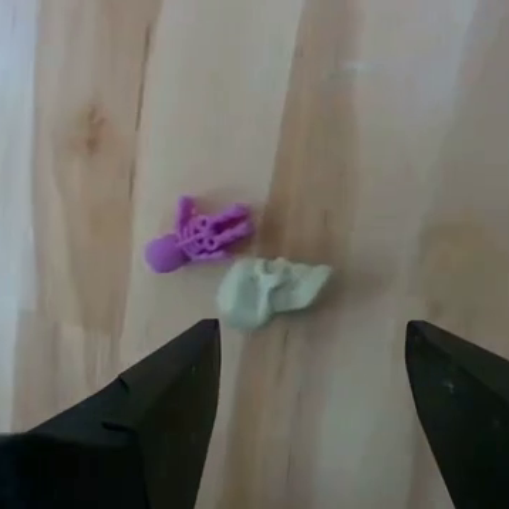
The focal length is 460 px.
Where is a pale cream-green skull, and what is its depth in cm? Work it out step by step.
Pixel: (270, 286)
Opposite edges: (218, 292), (318, 296)
Size in pixels = √((318 − 218)² + (296 − 292)²) = 100 px
Physical size ≈ 3.0 cm
Distance = focal length × physical size ÷ size in pixels = 460 × 3.0 ÷ 100 = 13.8 cm
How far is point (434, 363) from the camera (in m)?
0.089
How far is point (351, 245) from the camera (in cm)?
14.0
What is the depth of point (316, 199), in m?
0.139
